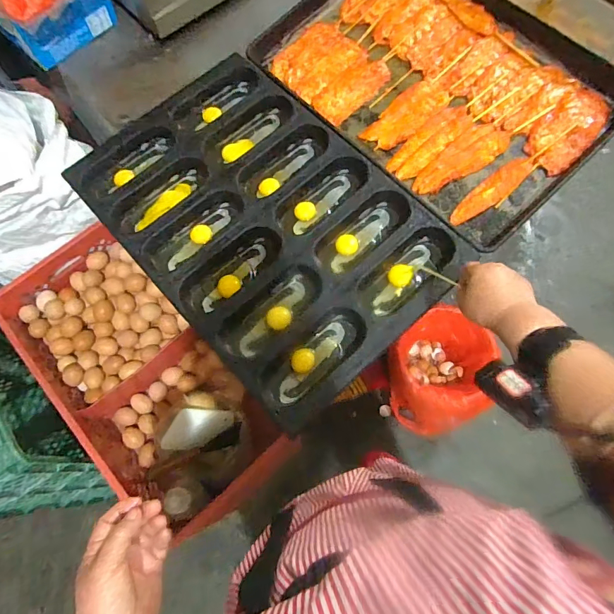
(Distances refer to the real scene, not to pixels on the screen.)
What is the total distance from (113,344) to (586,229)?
1.609 meters

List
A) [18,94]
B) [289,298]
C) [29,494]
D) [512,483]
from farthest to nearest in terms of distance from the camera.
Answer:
[512,483]
[18,94]
[29,494]
[289,298]

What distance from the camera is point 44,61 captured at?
0.885 m

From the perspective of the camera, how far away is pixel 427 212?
0.668 m

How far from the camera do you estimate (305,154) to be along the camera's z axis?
0.761m

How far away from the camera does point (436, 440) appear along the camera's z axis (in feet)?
4.213

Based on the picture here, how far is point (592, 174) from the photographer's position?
1.503 metres

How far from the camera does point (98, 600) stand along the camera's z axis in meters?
0.344

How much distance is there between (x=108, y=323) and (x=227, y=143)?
49.9 centimetres

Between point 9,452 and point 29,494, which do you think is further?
point 29,494

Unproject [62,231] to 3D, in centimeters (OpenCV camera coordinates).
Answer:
(-53.6, -16.6, 90.7)

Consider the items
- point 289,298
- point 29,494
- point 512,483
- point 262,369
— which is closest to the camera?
point 262,369

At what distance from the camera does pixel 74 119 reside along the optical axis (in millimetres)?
1262

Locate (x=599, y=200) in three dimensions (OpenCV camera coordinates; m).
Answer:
(1.063, -0.388, 1.505)

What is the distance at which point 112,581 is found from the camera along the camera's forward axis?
0.353 meters

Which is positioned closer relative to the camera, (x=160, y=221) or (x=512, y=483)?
(x=160, y=221)

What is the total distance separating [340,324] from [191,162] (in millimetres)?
400

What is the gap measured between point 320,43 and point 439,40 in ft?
0.757

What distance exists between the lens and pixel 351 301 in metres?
0.627

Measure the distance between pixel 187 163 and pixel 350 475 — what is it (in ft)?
1.944

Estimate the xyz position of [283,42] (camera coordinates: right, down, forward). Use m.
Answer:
(-0.048, -0.538, 0.843)

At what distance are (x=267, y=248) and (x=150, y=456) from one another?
1.816 feet

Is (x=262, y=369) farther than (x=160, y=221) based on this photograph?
No
